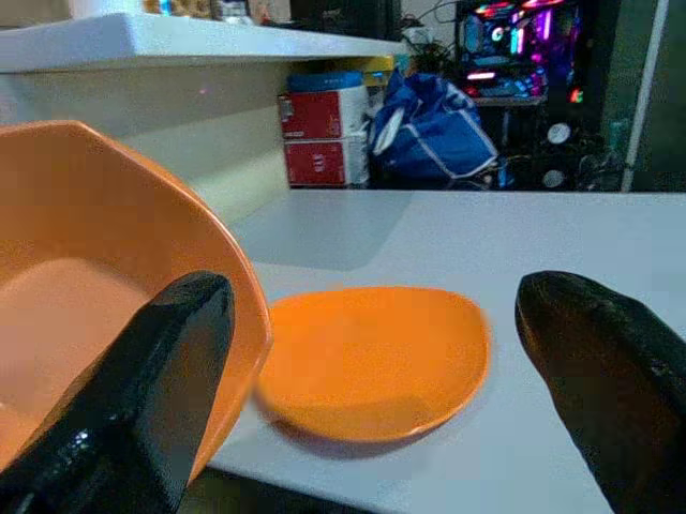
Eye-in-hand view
distance from camera to the orange plate at (376, 359)? It may not be in the frame, in which case answer 'none'. About 37.7cm.
Is distance camera to the point at (625, 438) smaller than 3.3cm? True or false? False.
how much further is the point at (570, 21) than the point at (99, 171) from the cam About 90.5cm.
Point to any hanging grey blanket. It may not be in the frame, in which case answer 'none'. none
